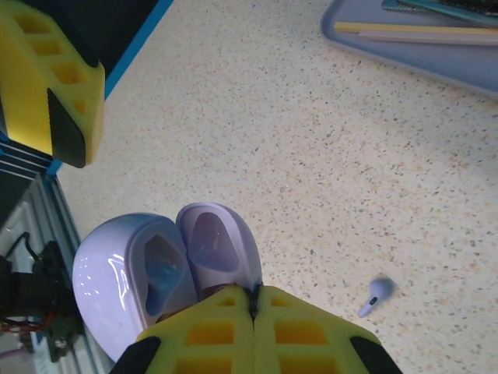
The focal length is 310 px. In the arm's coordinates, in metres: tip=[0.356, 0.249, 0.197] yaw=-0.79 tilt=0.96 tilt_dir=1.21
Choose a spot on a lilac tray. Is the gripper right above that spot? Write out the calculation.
Lilac tray: pixel (469, 66)
Where the gripper would land: (371, 308)
Gap right in the image ~ 0.106 m
Gap up in the image ~ 0.186 m
Image right, in the arm's axes = (cos(yaw), sin(yaw)) = (cos(-0.79), sin(-0.79)) = (0.704, -0.710)
Image up, in the arm's axes = (-sin(yaw), cos(yaw)) = (0.710, 0.704)
Move = gap right * image right + gap up * image up = 0.106 * (0.704, -0.710) + 0.186 * (0.710, 0.704) = (0.207, 0.056) m
Goal = tip + move = (0.356, 0.249) + (0.207, 0.056) = (0.563, 0.305) m
Distance to move = sqrt(0.207**2 + 0.056**2) = 0.214 m
Lined up (within 0.02 m)? 0.214 >= 0.02, so no
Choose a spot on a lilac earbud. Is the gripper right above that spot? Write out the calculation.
Lilac earbud: pixel (381, 287)
Where the gripper would land: (371, 308)
Gap right in the image ~ 0.009 m
Gap up in the image ~ 0.015 m
Image right, in the arm's axes = (cos(yaw), sin(yaw)) = (cos(-0.79), sin(-0.79)) = (0.704, -0.710)
Image up, in the arm's axes = (-sin(yaw), cos(yaw)) = (0.710, 0.704)
Move = gap right * image right + gap up * image up = 0.009 * (0.704, -0.710) + 0.015 * (0.710, 0.704) = (0.017, 0.004) m
Goal = tip + move = (0.356, 0.249) + (0.017, 0.004) = (0.373, 0.253) m
Distance to move = sqrt(0.017**2 + 0.004**2) = 0.017 m
Lined up (within 0.02 m)? 0.017 < 0.02, so yes
